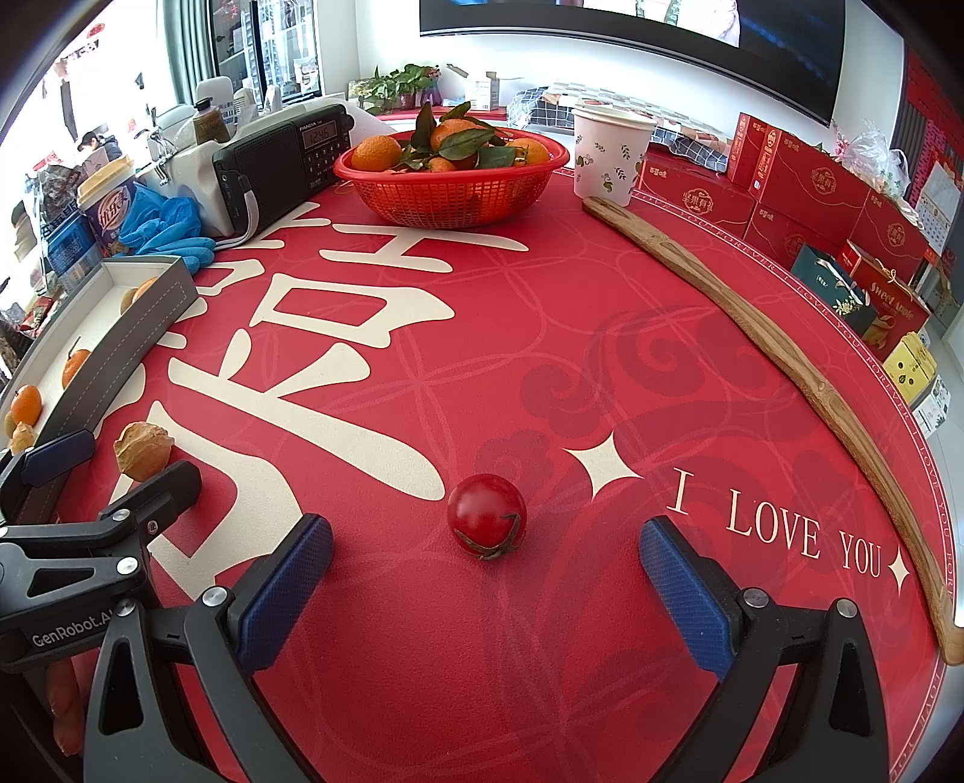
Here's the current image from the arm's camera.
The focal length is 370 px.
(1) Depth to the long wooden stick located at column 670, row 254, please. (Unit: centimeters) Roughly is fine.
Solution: That's 21 centimeters.
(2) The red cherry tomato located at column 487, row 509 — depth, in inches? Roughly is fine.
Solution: Depth: 4 inches.
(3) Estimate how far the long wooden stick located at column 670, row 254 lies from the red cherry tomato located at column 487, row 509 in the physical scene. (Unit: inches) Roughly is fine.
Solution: I get 8 inches.
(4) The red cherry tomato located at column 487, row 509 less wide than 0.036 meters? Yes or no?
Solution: yes
